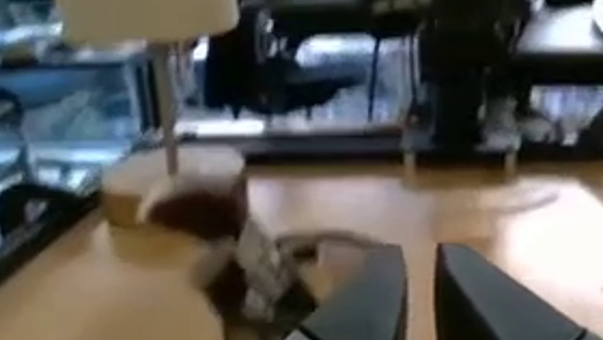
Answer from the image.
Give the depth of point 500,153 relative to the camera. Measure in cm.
Close to 72.9 centimetres.
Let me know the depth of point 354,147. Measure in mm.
Depth: 797 millimetres.
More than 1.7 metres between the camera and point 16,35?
yes
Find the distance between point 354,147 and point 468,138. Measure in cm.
Somewhere around 13.0 centimetres.
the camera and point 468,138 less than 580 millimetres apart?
no
